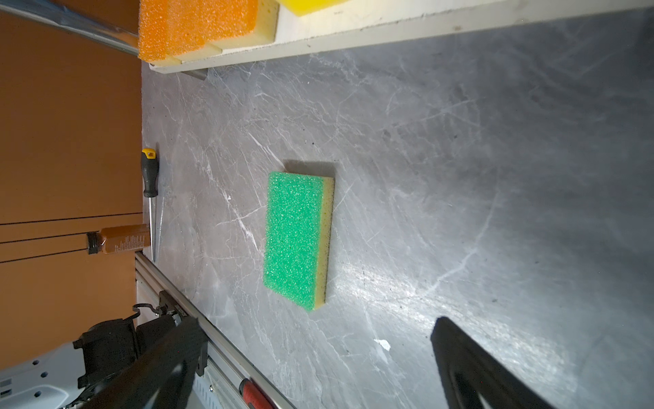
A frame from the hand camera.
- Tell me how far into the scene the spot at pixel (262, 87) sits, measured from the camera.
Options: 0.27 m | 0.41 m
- 0.27 m
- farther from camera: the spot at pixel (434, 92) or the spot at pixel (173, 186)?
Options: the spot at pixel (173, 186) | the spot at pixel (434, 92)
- the spot at pixel (173, 186)
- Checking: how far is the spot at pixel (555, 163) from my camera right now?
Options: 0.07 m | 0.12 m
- 0.12 m
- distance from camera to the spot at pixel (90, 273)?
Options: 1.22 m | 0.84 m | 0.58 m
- 0.58 m
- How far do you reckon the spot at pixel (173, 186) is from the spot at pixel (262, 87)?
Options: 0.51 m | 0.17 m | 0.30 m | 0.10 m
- 0.30 m
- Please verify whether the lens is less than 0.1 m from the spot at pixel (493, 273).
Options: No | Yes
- No
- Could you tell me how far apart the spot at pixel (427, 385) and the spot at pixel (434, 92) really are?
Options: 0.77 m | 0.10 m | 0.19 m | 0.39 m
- 0.19 m
